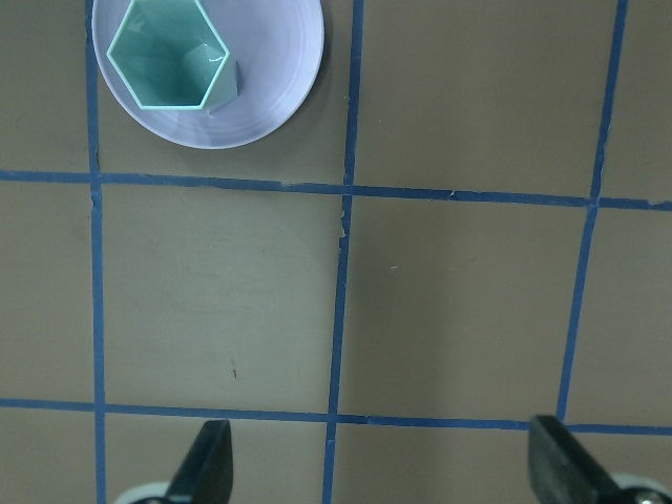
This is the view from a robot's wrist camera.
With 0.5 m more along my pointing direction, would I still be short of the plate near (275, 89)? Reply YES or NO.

NO.

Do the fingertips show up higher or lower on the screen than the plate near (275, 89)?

Lower.

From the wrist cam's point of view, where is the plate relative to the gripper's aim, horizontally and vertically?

0.073 m to the left, 0.175 m up.

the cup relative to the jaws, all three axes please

0.163 m to the left, 0.199 m up, 0.283 m forward.

